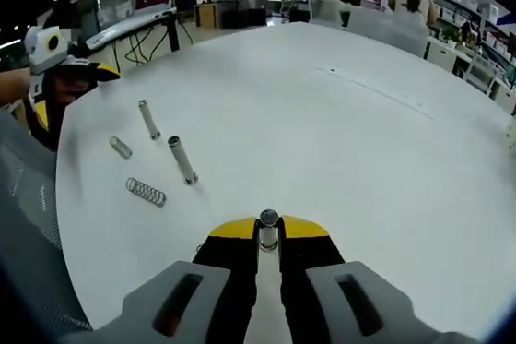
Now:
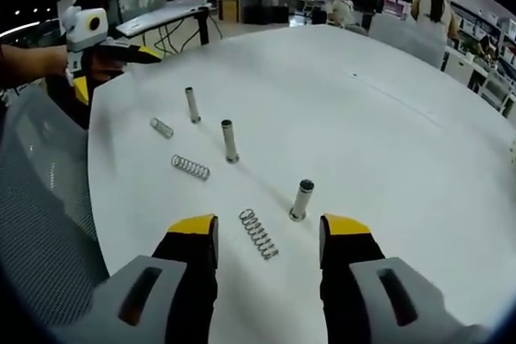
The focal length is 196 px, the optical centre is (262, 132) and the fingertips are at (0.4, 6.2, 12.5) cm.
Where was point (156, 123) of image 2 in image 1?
[115, 142]
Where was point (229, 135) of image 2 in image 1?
[180, 153]
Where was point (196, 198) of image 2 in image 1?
[153, 227]
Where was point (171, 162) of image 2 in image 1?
[127, 187]
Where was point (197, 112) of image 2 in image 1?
[155, 128]
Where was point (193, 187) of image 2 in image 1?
[149, 214]
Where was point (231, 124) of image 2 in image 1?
[180, 142]
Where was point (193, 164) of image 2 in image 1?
[149, 188]
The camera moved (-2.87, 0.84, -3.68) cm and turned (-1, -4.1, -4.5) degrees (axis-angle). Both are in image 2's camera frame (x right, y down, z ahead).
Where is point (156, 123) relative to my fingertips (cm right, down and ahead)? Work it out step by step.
Match in image 1: (115, 142)
Lens distortion: too large to triangulate
Depth ≈ 28.2 cm
Right of the camera ≈ -17.1 cm
Down from the camera ≈ -1.5 cm
From the fingertips = (right, down, depth) - fingertips = (-17.1, -1.5, 28.2) - (0.4, 6.2, 12.5) = (-17.5, -7.7, 15.7) cm
Between the fingers? no
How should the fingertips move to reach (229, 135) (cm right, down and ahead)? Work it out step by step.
Match in image 1: (180, 153)
Lens distortion: too large to triangulate
Depth ≈ 21.1 cm
Right of the camera = (x - centre x) × depth / focal length = (229 - 262) × 21.1 / 196 = -3.6 cm
Down from the camera = (y - centre y) × depth / focal length = (135 - 132) × 21.1 / 196 = 0.3 cm
From the fingertips = (right, down, depth) - fingertips = (-3.6, 0.3, 21.1) - (0.4, 6.2, 12.5) = (-4.0, -5.9, 8.6) cm
Between the fingers? no
